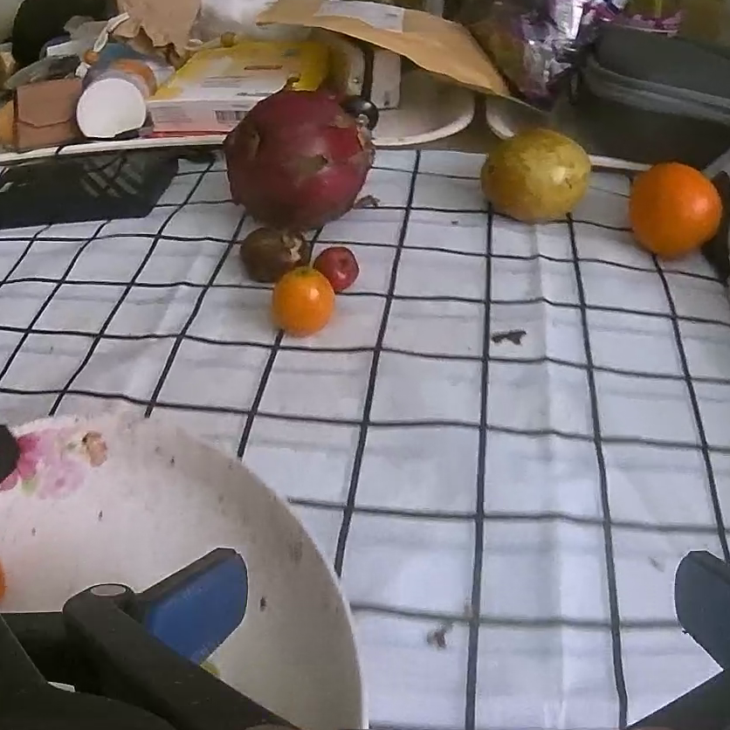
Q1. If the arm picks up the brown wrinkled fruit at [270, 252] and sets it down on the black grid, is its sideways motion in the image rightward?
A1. yes

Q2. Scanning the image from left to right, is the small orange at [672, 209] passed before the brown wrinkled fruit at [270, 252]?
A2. no

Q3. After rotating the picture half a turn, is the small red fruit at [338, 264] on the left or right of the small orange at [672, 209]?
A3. right

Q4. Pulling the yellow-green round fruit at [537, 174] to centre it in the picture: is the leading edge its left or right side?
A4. left

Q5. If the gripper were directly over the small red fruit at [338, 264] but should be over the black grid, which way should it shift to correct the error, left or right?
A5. right

